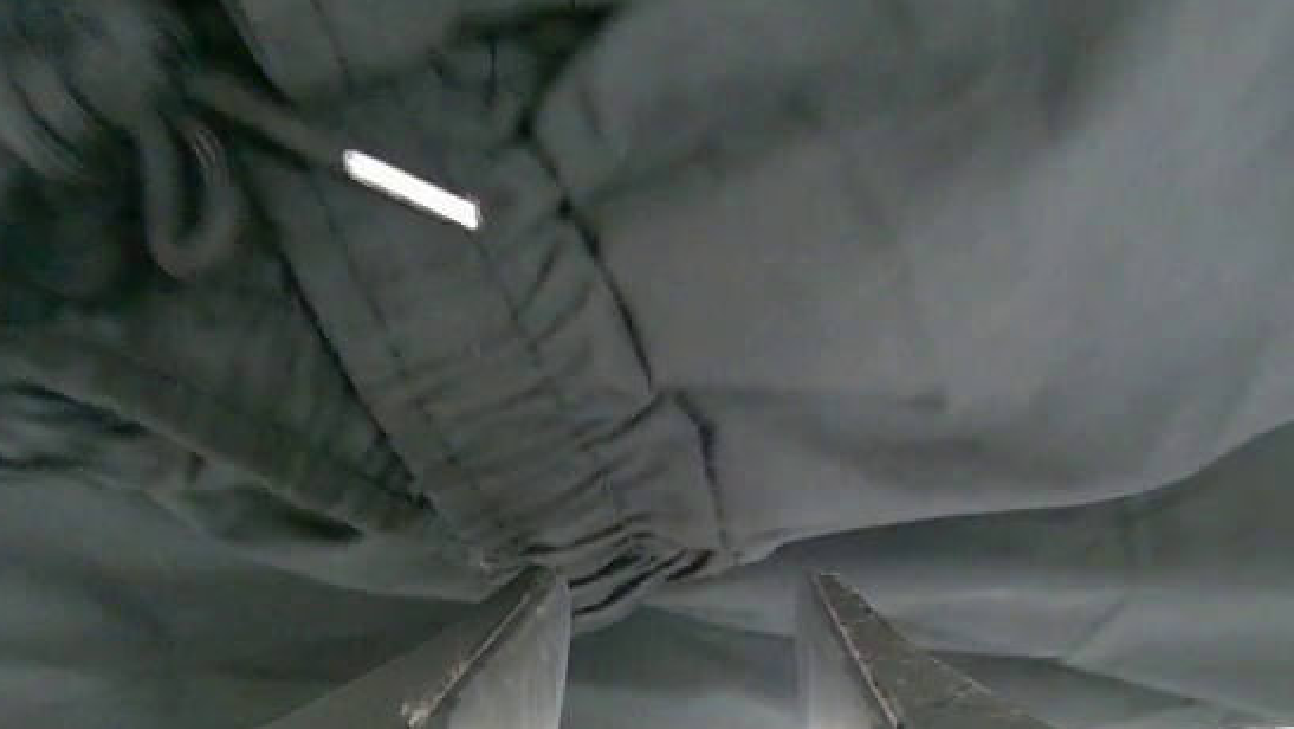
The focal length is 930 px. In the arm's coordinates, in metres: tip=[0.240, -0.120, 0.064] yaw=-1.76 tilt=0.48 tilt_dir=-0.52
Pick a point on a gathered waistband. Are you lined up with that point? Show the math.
Gathered waistband: pixel (545, 460)
Where the gripper would land: (662, 522)
Error right in the picture ≈ -0.019 m
Error up in the picture ≈ 0.016 m
Picture right, in the arm's axes = (cos(yaw), sin(yaw)) = (cos(-1.76), sin(-1.76)) = (-0.188, -0.982)
Picture up, in the arm's axes = (-sin(yaw), cos(yaw)) = (0.982, -0.188)
Move = error right × picture right + error up × picture up = -0.019 × (-0.188, -0.982) + 0.016 × (0.982, -0.188) = (0.019, 0.016) m
Target = tip + move = (0.240, -0.120) + (0.019, 0.016) = (0.259, -0.104) m
Length of the move = √(0.019² + 0.016²) = 0.025 m
Lined up (within 0.02 m)? 0.025 ≥ 0.02, so no
